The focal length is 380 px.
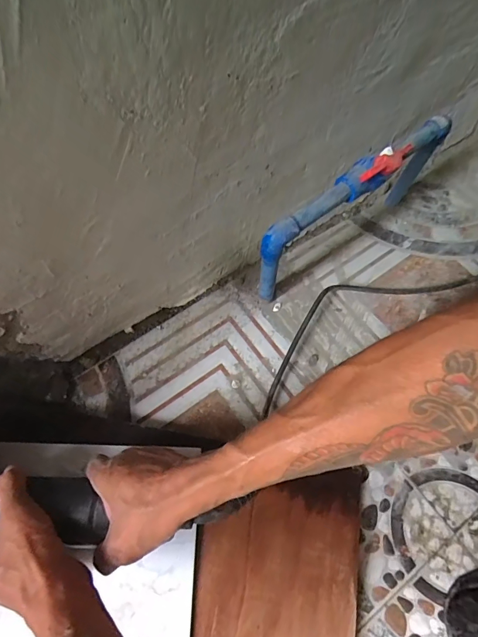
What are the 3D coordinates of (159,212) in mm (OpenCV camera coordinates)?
(-77, -103, 373)

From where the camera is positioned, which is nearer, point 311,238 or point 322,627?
point 322,627

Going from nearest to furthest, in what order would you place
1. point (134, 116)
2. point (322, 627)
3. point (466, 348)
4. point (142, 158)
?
1. point (466, 348)
2. point (134, 116)
3. point (142, 158)
4. point (322, 627)

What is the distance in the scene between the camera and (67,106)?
9.57 inches

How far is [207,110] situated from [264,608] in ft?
1.49

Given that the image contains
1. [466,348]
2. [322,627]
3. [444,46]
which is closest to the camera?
[466,348]

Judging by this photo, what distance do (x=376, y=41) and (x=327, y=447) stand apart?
375mm

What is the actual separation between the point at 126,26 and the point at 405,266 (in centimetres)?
46.4

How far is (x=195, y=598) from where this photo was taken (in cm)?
37.4

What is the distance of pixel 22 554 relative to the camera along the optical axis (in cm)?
28.7

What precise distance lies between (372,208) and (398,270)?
11.6cm

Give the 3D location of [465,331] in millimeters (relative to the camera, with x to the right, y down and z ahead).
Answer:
(129, 7, 218)

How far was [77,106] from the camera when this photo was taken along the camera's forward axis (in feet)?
0.81

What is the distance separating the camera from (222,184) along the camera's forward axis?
401 millimetres

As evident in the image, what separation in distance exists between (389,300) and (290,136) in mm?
262

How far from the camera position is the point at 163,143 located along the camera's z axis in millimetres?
313

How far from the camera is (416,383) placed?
227 millimetres

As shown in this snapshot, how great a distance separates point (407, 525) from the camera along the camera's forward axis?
420mm

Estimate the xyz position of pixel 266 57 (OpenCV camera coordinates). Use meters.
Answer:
(0.022, -0.207, 0.305)

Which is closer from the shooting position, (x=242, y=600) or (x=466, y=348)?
(x=466, y=348)

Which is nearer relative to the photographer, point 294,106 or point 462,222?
point 294,106

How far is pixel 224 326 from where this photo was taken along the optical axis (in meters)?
0.52

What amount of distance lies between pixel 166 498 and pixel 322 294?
0.33 m
